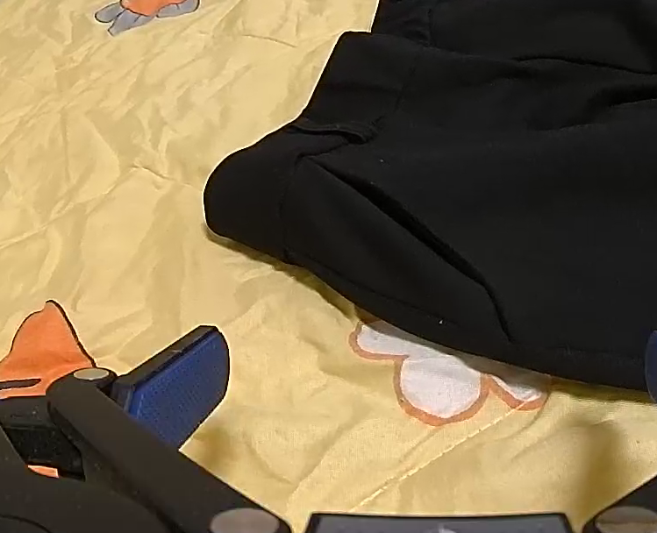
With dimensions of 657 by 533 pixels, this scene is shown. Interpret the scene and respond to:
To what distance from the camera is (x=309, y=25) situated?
15.65 inches

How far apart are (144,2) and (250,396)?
1.289 feet

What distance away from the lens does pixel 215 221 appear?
0.28 m

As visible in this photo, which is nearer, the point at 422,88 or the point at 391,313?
the point at 391,313

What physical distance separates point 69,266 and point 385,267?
0.496 ft

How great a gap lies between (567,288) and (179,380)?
0.438ft

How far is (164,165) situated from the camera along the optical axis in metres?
0.32

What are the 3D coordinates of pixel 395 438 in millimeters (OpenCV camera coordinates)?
(19, 53, 197)

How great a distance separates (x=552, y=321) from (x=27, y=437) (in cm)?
15.7

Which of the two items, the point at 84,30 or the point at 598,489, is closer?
the point at 598,489

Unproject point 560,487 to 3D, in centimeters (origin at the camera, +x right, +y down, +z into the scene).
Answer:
(6.3, 6.4, 17.1)

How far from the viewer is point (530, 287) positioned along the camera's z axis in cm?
20.7

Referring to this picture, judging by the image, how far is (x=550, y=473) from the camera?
17.5 cm

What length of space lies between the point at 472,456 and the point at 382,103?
176 mm

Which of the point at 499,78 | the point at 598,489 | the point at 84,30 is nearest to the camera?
the point at 598,489

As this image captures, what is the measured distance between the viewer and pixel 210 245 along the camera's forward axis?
0.28 metres

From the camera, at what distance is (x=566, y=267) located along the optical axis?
21.1 cm

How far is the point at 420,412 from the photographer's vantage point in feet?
0.66

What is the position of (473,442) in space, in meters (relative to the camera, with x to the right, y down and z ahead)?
(0.042, 0.053, 0.189)

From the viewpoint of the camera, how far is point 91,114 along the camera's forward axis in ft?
1.24

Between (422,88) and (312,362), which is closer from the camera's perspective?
(312,362)

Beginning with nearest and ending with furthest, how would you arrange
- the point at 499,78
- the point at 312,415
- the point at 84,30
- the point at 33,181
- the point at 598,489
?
the point at 598,489
the point at 312,415
the point at 499,78
the point at 33,181
the point at 84,30

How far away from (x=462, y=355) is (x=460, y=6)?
223 millimetres
